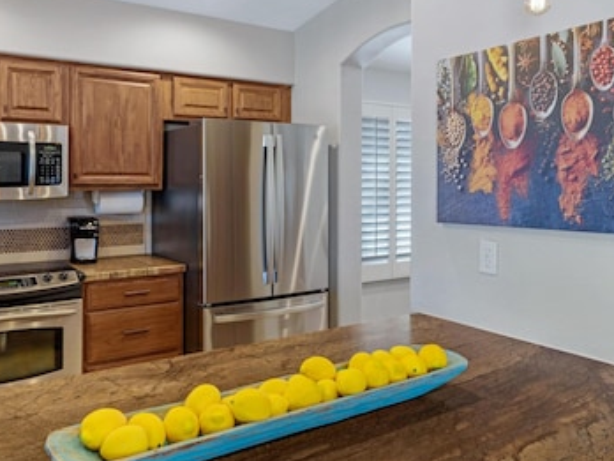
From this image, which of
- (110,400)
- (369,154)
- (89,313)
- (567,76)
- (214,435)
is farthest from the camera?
(369,154)

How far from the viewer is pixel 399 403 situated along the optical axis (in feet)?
3.88

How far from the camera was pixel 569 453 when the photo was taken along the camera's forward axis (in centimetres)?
102

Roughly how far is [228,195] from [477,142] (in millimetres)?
1655

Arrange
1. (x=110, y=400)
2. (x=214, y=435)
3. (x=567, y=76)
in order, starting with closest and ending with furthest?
(x=214, y=435) < (x=110, y=400) < (x=567, y=76)

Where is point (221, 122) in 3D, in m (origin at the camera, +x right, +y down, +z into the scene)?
(-0.51, -0.64, 3.13)

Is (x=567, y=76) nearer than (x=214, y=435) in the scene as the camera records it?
No

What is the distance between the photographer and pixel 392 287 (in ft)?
16.3

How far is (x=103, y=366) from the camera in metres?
3.09

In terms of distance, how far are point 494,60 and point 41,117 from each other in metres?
2.48

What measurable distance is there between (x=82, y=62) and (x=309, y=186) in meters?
1.62

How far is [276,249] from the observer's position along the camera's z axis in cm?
341

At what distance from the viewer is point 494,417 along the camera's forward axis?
1149 mm

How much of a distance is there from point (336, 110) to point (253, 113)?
0.62 meters

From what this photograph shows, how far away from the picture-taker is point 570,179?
1.69 meters

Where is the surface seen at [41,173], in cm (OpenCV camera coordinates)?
(-151, -32, 295)

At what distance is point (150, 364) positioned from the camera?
1384 millimetres

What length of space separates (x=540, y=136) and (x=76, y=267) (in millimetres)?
2592

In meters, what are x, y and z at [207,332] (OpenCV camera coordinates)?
(-0.60, 0.59, 3.22)

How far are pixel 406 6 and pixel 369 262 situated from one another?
2.26 meters

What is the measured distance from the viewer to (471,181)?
6.47ft

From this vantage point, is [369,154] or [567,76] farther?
[369,154]

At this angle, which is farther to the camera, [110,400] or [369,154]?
[369,154]
